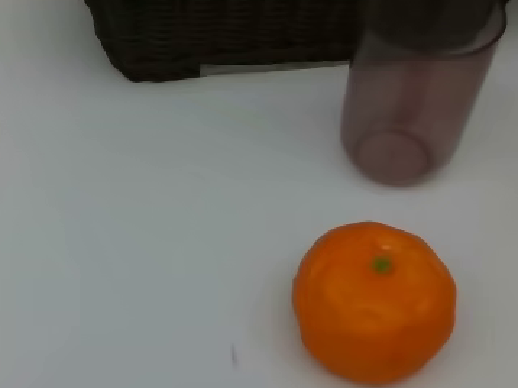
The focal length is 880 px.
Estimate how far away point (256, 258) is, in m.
0.471
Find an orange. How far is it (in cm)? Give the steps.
Location: (375, 304)
Endpoints: (313, 245), (428, 359)
Size in the image = √((428 - 313)² + (359 - 245)²) = 162 px
True size ≈ 7.4 cm
Depth = focal length · true size / size in the image = 880 · 7.4 / 162 = 40.2 cm
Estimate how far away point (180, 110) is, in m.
0.535
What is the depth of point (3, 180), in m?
0.505
